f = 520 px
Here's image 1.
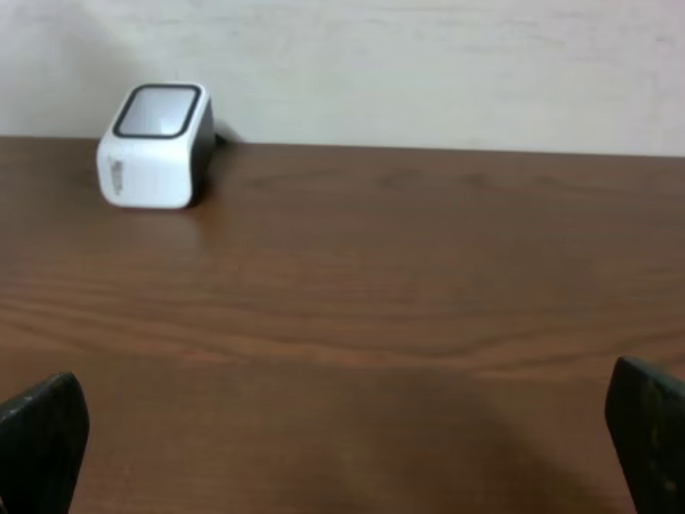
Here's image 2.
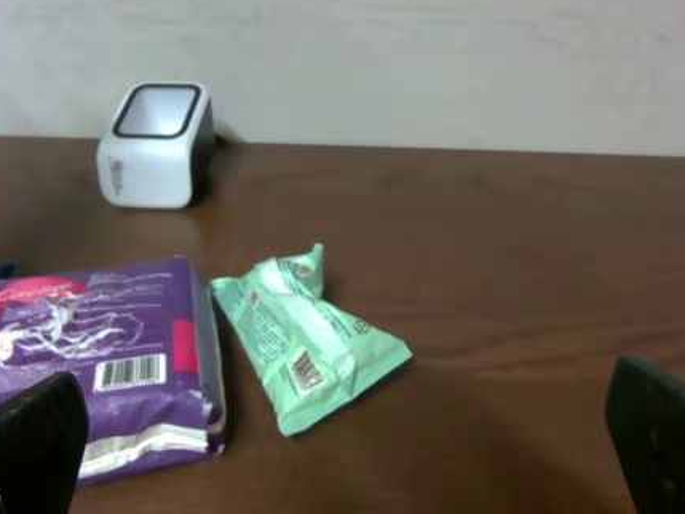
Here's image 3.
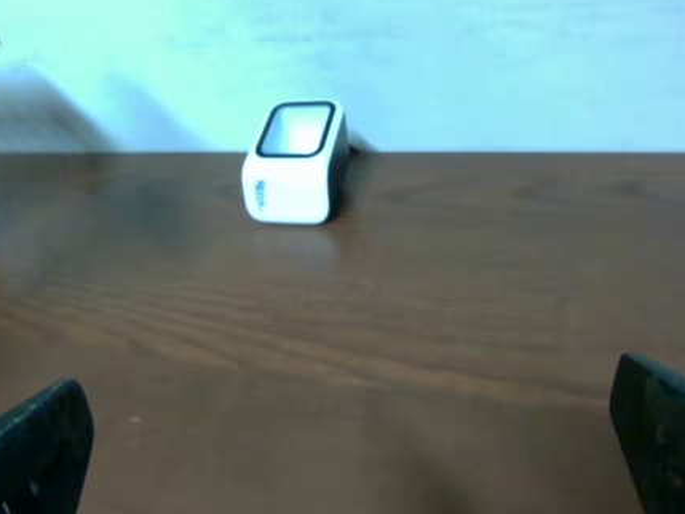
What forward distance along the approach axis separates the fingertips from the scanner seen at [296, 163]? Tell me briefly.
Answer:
Approx. 39.4 cm.
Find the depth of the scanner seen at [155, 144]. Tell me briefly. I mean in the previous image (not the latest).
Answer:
Estimated at 46.1 cm.
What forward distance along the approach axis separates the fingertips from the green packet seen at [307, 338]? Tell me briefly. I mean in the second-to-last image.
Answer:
16.6 cm or so.
